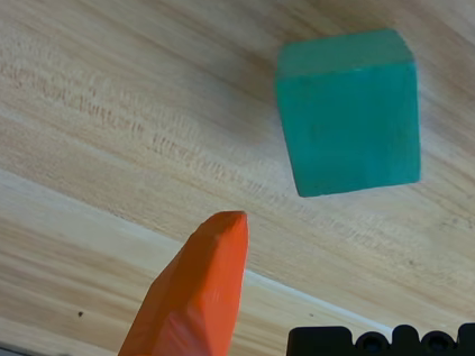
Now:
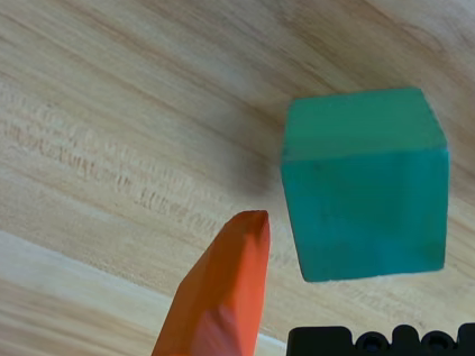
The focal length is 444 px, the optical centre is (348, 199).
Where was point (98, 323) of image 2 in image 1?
[115, 271]
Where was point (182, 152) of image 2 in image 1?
[188, 97]
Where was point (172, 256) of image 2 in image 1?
[181, 200]
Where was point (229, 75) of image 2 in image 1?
[228, 23]
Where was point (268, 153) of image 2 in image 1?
[265, 96]
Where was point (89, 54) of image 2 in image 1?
[105, 8]
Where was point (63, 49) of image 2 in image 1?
[83, 4]
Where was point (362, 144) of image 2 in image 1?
[342, 64]
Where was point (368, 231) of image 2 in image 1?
[352, 144]
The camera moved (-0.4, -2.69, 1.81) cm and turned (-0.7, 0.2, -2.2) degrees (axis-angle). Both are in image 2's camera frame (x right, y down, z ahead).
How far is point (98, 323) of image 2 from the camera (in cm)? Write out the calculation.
Match in image 1: (115, 271)
Lens distortion: small
Corrected for the turn = (115, 271) rotated by (0.7, -0.2, 2.2) degrees = (111, 257)
Disparity in y = 257 - 323 = -66 px
Pixels from centre = 257 - 199 = 58 px
Depth = (focal length · move down - pixels from centre · move ahead) / disparity = (444 · (-2.69) - 58 · 1.81) / (-66) = (-1194.36 - 104.98) / (-66) = -1299.34 / (-66) = 19.7 cm
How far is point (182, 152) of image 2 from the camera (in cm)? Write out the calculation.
Match in image 1: (188, 97)
Lens distortion: small
Corrected for the turn = (188, 97) rotated by (0.7, -0.2, 2.2) degrees = (190, 85)
Disparity in y = 85 - 152 = -67 px
Pixels from centre = 85 - 199 = -114 px
Depth = (focal length · move down - pixels from centre · move ahead) / disparity = (444 · (-2.69) - (-114) · 1.81) / (-67) = (-1194.36 - (-206.34)) / (-67) = -988.02 / (-67) = 14.7 cm
